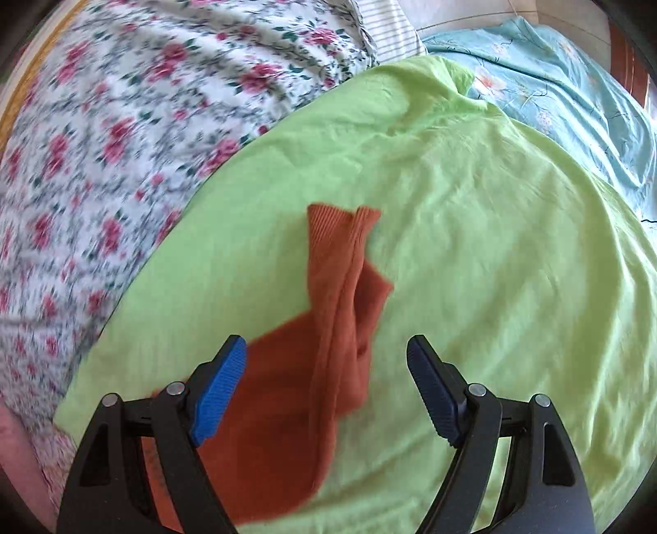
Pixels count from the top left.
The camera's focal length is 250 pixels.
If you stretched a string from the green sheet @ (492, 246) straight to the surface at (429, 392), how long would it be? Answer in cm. 14.7 centimetres
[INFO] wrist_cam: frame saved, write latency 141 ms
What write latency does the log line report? The log reports a write latency of 141 ms.
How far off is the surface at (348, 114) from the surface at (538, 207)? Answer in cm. 21.8 centimetres
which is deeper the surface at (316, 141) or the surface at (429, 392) The surface at (316, 141)
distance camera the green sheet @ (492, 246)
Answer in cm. 17.3 centimetres
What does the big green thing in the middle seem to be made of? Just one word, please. Fabric
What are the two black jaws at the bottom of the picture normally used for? Gripping and picking things up
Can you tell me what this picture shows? A black two-jawed gripper with blue pads is held over a rust-coloured knitted item on a bright green cloth, with floral and light blue fabrics around it.
